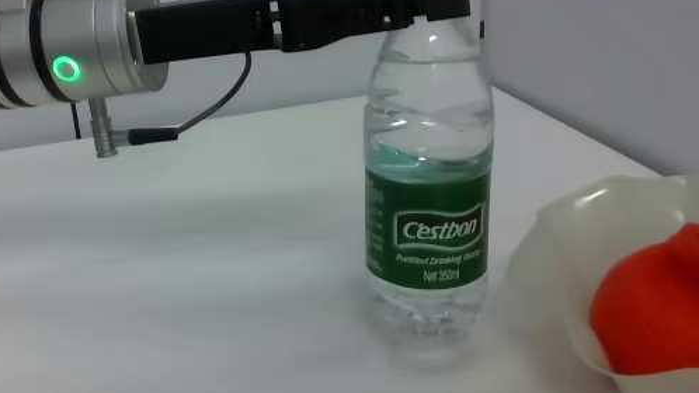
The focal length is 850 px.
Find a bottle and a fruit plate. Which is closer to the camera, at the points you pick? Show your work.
Bottle: at (428, 110), depth ≈ 37.4 cm
Fruit plate: at (584, 232), depth ≈ 45.9 cm
Depths: 37.4 < 45.9
Answer: bottle
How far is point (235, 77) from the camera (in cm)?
79.5
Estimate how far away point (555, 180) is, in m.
0.623
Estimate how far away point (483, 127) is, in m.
0.376
